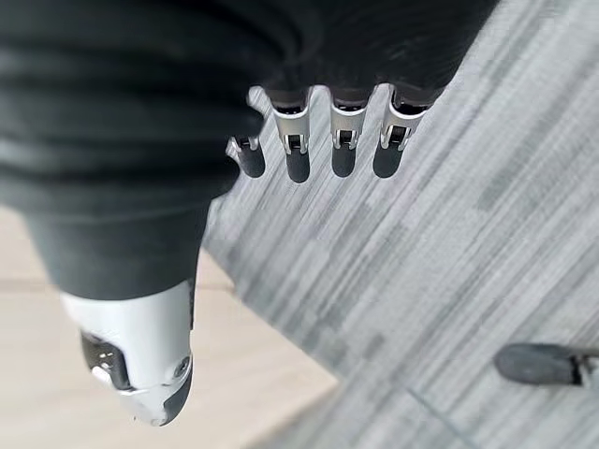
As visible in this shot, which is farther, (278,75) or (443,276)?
(443,276)

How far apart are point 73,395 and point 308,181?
2.013ft

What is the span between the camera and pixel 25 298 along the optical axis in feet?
1.461

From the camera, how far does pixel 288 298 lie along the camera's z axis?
0.760 m

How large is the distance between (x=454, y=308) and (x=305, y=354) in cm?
32.1

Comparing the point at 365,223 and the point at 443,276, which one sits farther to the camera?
the point at 365,223

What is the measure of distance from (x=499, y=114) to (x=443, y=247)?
0.258 meters

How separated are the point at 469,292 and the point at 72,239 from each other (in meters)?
0.615

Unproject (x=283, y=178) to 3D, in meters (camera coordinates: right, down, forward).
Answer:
(-0.010, -0.166, 0.816)

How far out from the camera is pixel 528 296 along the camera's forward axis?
490 mm

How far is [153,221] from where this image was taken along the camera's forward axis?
0.054m

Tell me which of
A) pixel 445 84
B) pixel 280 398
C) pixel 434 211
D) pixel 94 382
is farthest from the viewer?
pixel 434 211

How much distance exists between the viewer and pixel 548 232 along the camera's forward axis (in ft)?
1.585

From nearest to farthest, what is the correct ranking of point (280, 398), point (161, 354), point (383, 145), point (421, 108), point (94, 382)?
point (161, 354), point (421, 108), point (383, 145), point (94, 382), point (280, 398)

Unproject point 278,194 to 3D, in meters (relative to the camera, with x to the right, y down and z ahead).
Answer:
(-0.023, -0.123, 0.819)

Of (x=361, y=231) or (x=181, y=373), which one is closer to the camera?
(x=181, y=373)

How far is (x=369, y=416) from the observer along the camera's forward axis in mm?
613

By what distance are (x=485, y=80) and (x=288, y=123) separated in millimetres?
611

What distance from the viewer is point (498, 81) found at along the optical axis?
0.546 meters

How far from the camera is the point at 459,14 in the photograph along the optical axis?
6.3cm

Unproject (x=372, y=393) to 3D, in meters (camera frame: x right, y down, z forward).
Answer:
(0.175, 0.319, 0.614)

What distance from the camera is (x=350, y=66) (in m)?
0.080

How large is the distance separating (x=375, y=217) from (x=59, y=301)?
60.3 cm
